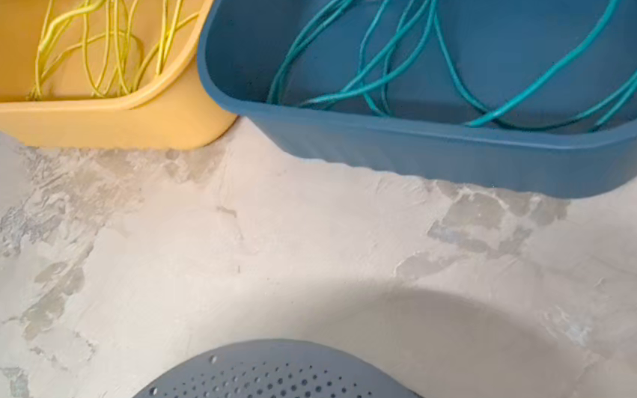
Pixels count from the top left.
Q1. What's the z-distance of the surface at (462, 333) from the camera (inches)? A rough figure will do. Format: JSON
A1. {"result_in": 9}

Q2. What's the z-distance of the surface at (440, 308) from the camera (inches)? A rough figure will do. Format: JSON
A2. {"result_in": 10}

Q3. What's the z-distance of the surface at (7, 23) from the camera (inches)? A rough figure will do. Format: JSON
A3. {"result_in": 18}

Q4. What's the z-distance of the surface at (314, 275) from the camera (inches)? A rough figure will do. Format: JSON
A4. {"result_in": 11}

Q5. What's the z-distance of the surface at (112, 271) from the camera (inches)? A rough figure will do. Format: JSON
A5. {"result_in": 14}

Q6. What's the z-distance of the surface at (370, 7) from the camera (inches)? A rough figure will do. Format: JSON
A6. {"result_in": 14}

